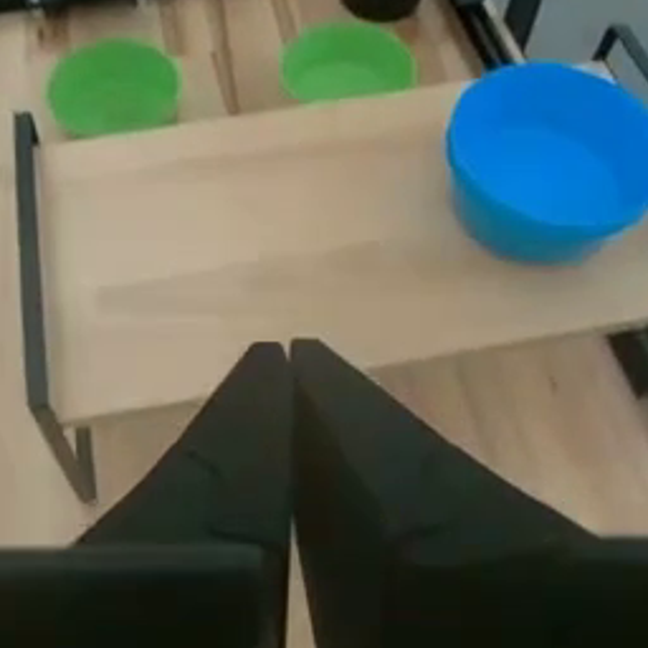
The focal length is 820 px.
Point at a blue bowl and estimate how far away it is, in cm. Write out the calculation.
Position in the image: (558, 145)
Endpoints: (558, 64), (558, 261)
Size in the image = 261 - 64 = 197 px
Actual size: about 12.0 cm
Depth = focal length * actual size / size in the image = 820 * 12.0 / 197 = 49.9 cm
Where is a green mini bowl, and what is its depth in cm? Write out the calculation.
Position in the image: (112, 82)
Endpoints: (48, 97), (177, 76)
Size in the image = sqrt((177 - 48)^2 + (97 - 76)^2) = 131 px
Actual size: about 11.6 cm
Depth = focal length * actual size / size in the image = 820 * 11.6 / 131 = 72.6 cm
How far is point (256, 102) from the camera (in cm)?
75.5
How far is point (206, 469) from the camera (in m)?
0.069
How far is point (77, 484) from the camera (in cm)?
51.9
